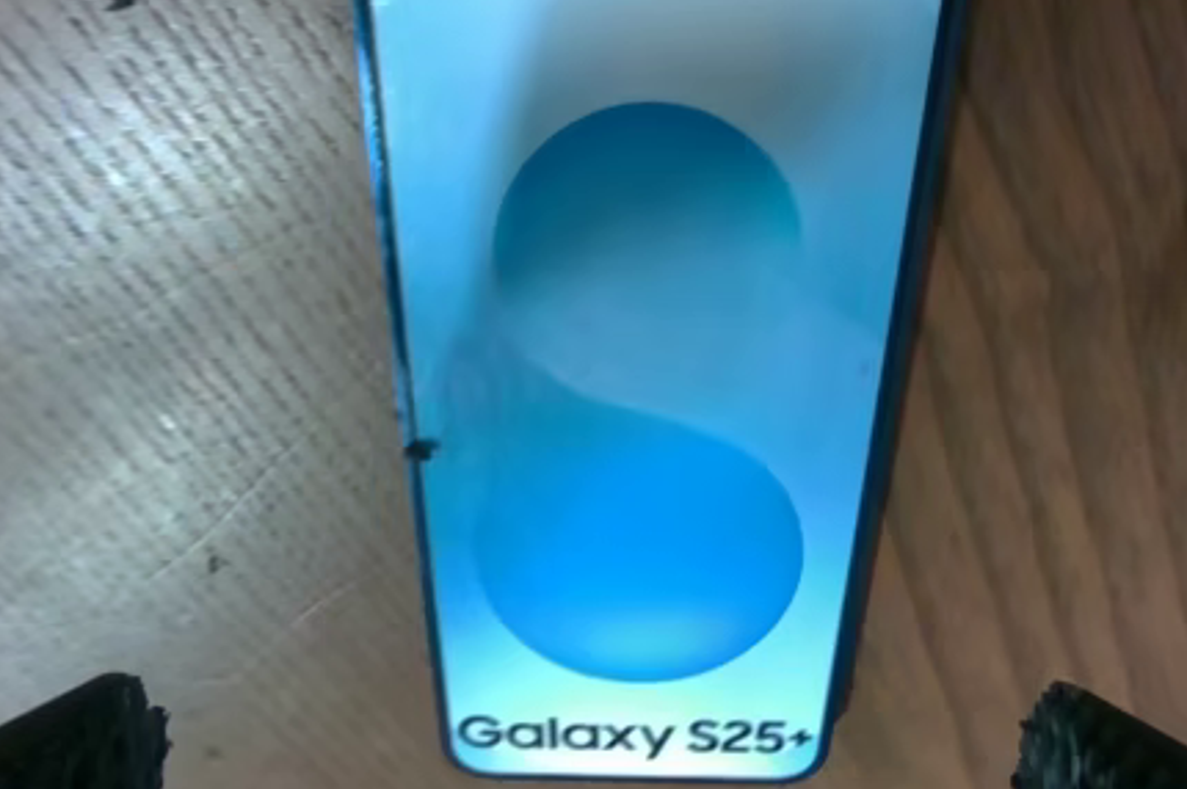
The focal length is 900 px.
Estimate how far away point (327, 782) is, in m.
0.193
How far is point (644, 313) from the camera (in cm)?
13.3
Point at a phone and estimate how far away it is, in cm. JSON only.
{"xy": [661, 81], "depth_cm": 11.8}
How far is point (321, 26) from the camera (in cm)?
12.1
